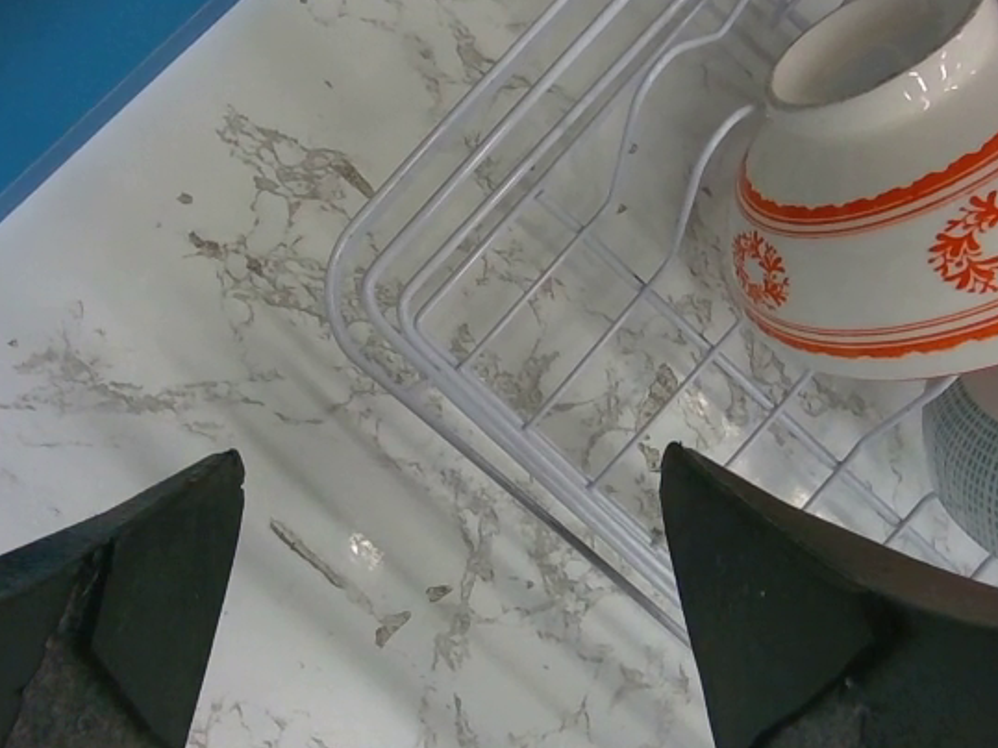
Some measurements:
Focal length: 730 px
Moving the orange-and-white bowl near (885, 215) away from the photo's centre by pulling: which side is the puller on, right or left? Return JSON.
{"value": "right"}
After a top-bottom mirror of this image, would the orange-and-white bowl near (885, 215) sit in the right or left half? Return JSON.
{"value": "right"}
